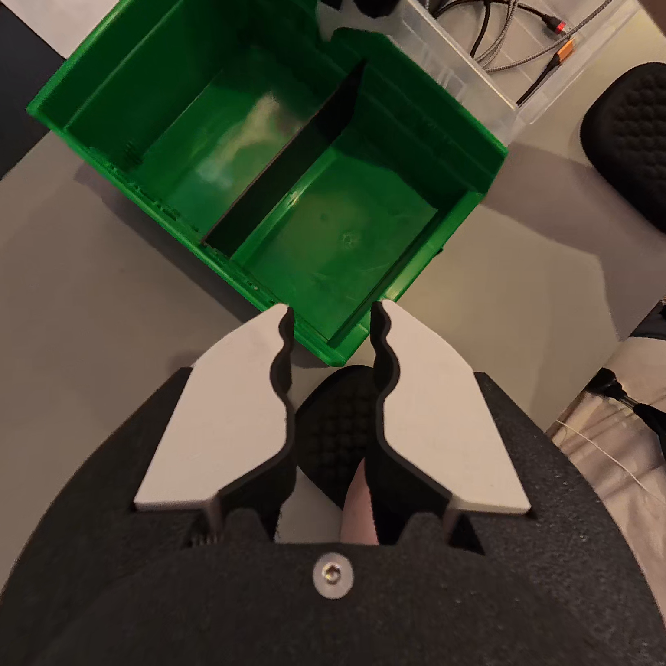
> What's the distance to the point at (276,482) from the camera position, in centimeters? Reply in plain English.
Judging by eye, the point at (276,482) is 7.2 cm from the camera.
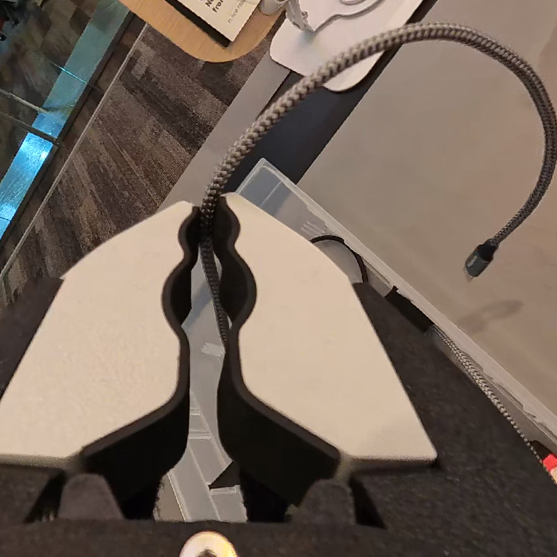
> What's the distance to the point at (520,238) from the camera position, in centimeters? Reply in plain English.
Judging by eye, the point at (520,238) is 34.2 cm from the camera.
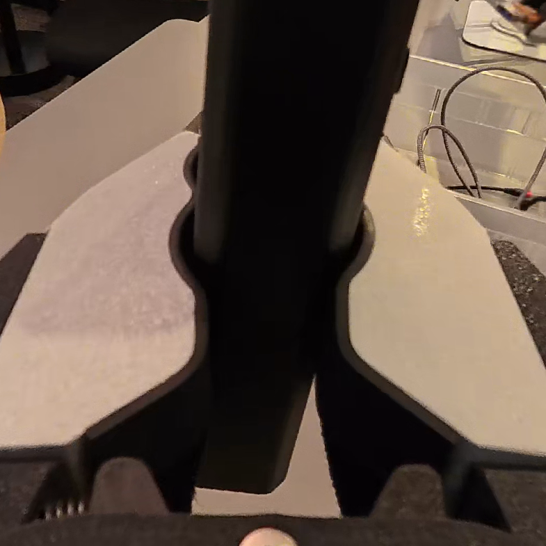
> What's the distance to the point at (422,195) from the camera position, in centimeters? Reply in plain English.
Judging by eye, the point at (422,195) is 10.3 cm from the camera.
